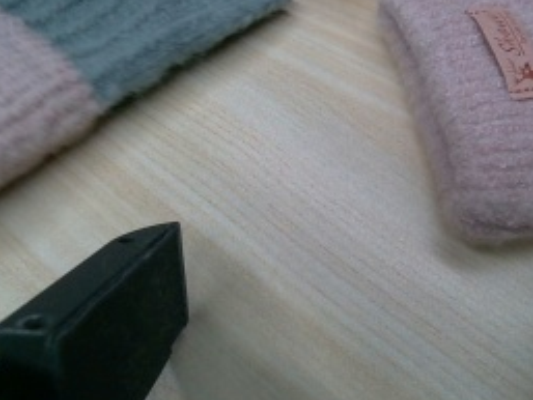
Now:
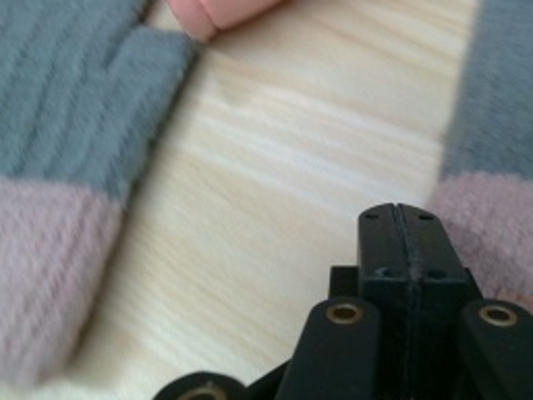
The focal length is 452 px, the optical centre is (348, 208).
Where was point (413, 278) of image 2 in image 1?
moved
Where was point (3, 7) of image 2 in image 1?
out of view
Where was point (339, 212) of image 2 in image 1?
hidden
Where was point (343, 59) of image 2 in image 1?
hidden
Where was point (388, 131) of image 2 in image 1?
hidden
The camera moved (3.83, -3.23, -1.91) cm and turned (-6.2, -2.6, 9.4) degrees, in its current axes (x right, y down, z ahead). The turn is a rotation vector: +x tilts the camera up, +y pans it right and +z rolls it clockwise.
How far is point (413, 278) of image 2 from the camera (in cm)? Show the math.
Match in image 1: it moved, so can't triangulate
Depth by eye ≈ 7.6 cm
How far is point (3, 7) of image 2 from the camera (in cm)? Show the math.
Match in image 1: out of view, so can't triangulate
Depth by eye ≈ 16.6 cm
